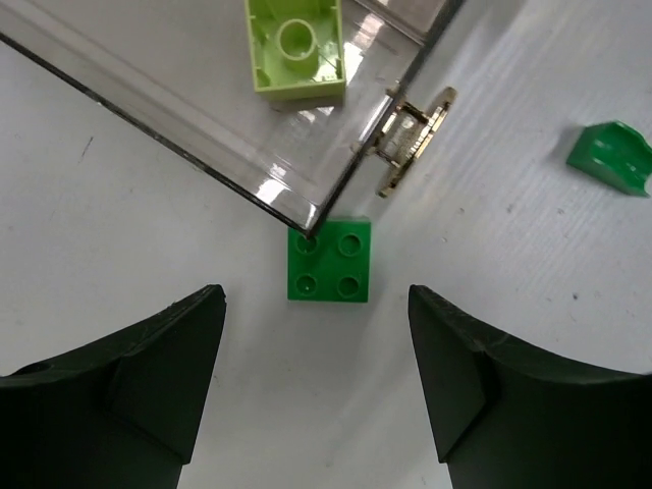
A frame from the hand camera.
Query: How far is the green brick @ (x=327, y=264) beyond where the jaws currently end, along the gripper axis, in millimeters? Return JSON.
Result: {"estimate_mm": 9}
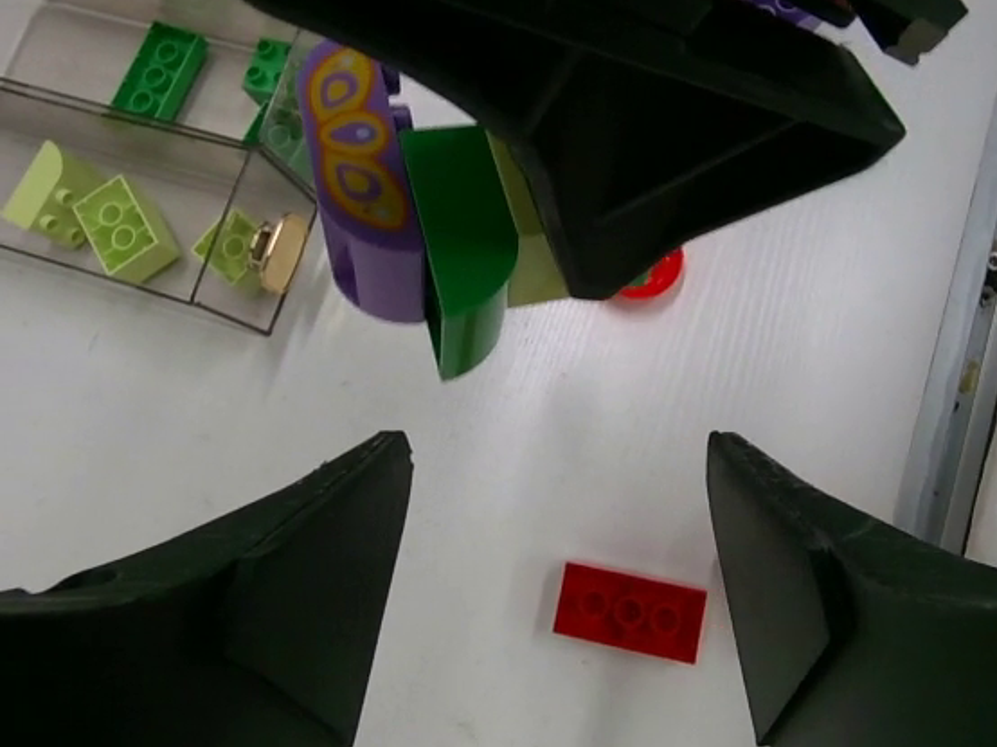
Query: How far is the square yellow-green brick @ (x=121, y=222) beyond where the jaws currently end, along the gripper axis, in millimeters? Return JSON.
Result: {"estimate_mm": 212}
